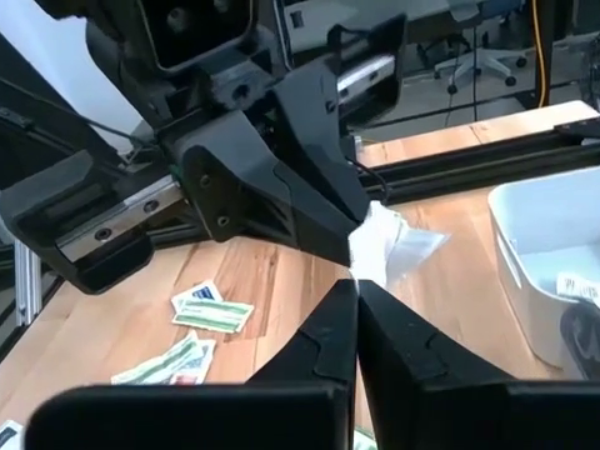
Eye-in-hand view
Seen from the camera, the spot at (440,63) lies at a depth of 326.6 cm.
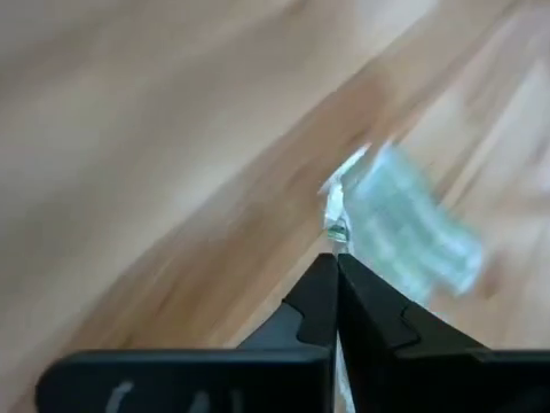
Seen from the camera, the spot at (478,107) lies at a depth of 23.6 cm.
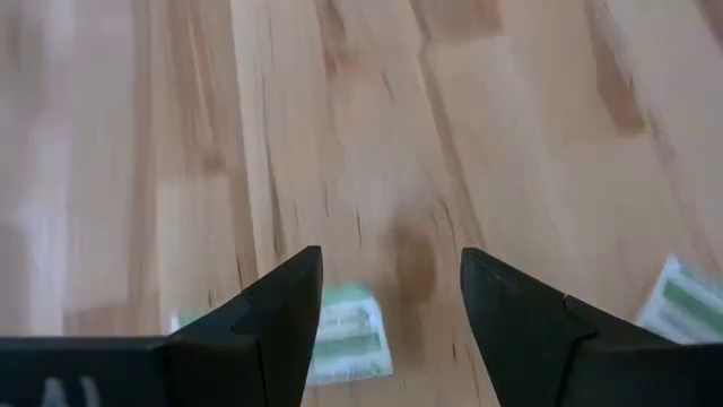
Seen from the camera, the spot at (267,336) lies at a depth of 6.1 cm.
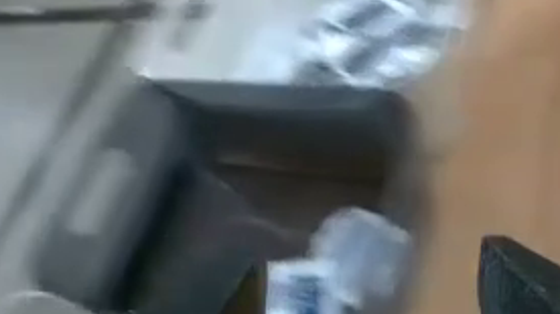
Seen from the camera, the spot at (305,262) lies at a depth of 37.9 cm.
